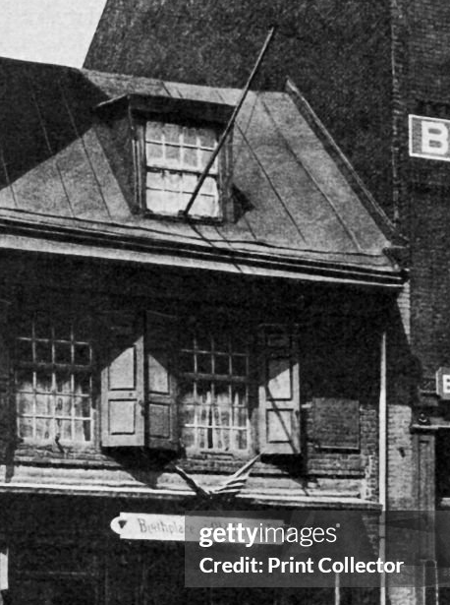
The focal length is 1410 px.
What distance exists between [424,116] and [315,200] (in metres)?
1.53

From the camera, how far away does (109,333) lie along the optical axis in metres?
13.9

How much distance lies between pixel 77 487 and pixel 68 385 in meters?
1.01

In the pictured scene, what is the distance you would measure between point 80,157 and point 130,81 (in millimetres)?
2200

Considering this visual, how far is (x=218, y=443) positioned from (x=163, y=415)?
69 cm

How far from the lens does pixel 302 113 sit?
55.9 ft

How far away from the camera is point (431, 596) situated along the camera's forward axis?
14787 mm

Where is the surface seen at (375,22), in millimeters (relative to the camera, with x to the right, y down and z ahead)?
(1711, -3173, 16174)

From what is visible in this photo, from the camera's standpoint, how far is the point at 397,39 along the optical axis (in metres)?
15.9

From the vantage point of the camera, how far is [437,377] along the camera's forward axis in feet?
50.2

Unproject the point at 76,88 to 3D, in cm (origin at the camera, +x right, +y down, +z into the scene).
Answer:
(-161, -232, 1538)

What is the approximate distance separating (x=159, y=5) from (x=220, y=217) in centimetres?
638

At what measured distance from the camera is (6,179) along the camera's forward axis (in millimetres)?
13847

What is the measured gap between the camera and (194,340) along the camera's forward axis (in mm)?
14342

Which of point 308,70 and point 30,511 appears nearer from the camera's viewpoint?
point 30,511

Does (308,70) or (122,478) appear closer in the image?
(122,478)

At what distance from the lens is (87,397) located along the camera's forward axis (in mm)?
13749

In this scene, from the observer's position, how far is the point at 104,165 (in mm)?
14671

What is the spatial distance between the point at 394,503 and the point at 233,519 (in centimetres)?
199

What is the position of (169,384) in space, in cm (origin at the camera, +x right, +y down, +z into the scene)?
(-55, 81, 1403)
